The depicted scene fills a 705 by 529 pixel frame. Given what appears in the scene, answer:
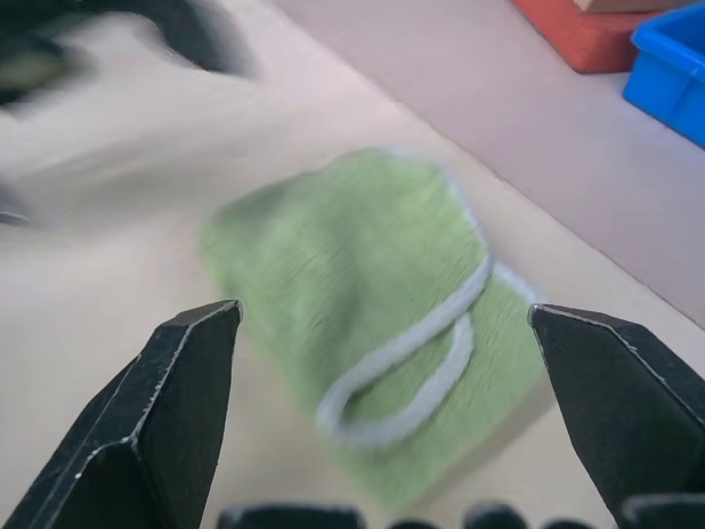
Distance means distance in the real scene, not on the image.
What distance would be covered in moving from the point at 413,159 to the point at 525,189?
0.272ft

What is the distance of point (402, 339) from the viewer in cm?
24.3

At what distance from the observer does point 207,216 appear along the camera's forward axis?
0.28 meters

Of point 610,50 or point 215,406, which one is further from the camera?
point 610,50

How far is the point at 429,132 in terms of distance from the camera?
35.0 cm

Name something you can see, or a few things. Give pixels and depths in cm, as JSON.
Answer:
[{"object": "towel", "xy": [369, 279], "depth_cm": 26.0}]

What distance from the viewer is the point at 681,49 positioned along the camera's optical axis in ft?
1.13

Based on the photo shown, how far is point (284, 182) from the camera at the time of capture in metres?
0.30

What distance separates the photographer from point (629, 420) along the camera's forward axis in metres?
0.07

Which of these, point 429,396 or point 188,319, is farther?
point 429,396

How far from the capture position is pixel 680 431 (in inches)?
2.39

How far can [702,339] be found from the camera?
262 millimetres

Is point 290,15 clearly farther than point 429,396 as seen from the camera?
Yes

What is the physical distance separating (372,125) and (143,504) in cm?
32.5

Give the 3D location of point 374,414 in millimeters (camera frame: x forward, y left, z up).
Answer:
(219, -11, -73)

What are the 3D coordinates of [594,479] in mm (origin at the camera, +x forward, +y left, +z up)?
(79, -43, -38)

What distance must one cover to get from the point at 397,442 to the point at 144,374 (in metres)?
0.17

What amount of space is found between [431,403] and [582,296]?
0.12 m
